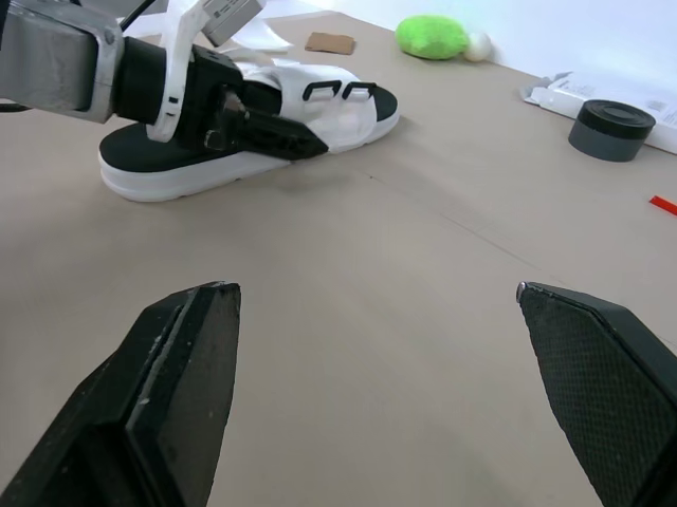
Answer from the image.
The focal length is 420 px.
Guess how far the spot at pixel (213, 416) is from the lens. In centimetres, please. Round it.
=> 7
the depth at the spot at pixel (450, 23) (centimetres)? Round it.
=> 57
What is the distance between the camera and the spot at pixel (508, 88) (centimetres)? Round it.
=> 51
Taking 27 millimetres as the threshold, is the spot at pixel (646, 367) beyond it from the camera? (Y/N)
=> Y.
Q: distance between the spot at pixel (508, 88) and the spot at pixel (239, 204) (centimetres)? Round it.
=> 41
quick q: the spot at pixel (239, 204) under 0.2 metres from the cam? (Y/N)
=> N.
